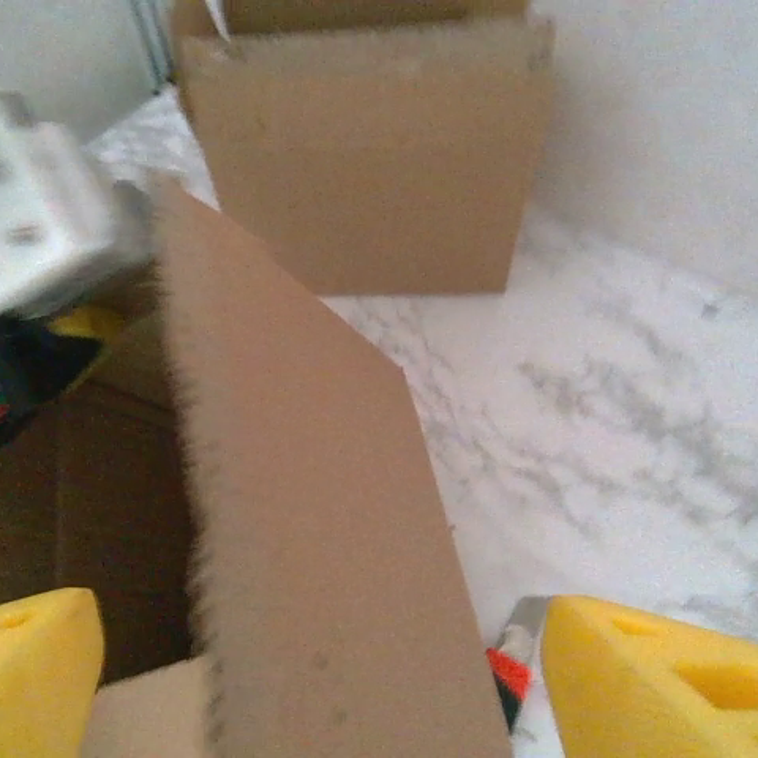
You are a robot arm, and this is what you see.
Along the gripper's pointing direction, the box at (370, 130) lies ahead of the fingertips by 369 millimetres.
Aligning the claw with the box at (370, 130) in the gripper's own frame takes 29 millimetres to the right and 54 millimetres up.
